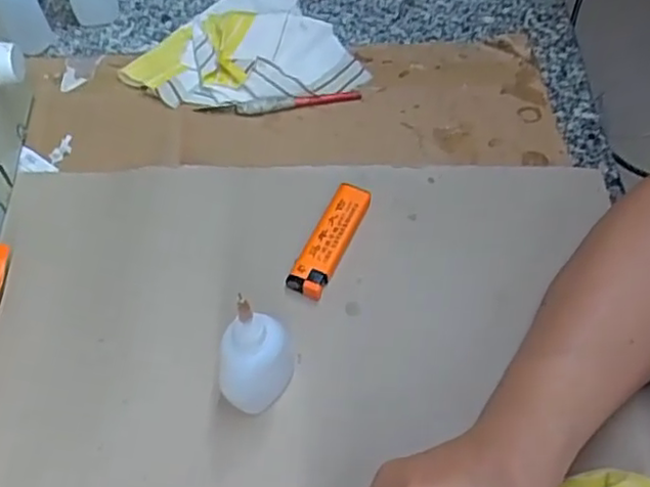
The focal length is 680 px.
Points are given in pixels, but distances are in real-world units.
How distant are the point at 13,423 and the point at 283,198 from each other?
0.21 metres

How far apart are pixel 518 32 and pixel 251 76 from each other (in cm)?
22.6

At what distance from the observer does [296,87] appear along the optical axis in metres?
0.49

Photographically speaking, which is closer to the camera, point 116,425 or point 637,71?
point 116,425

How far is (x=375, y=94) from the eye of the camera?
50.8 cm

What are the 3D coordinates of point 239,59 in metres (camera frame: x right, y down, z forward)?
(-0.063, -0.135, 0.499)

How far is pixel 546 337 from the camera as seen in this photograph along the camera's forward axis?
34.6cm

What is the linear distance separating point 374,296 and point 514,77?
224 millimetres

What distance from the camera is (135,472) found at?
35.8cm

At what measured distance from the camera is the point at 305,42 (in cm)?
52.4

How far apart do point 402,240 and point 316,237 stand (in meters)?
0.06

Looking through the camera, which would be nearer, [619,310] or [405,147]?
[619,310]

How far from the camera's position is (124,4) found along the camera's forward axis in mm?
563

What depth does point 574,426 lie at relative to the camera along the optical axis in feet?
1.03

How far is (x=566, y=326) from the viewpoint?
0.34m

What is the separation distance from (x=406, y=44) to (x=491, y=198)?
6.19 inches

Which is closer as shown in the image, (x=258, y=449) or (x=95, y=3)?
(x=258, y=449)

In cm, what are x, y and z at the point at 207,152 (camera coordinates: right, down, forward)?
(-8.1, -6.2, 47.0)

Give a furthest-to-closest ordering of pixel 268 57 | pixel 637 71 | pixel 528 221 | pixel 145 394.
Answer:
pixel 637 71 > pixel 268 57 > pixel 528 221 > pixel 145 394

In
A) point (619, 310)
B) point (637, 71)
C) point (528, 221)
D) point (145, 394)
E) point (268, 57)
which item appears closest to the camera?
point (619, 310)

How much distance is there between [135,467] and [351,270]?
0.17 m

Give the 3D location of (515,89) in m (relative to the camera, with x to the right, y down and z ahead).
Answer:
(0.145, -0.117, 0.517)

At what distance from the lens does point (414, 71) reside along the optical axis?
52.2 centimetres
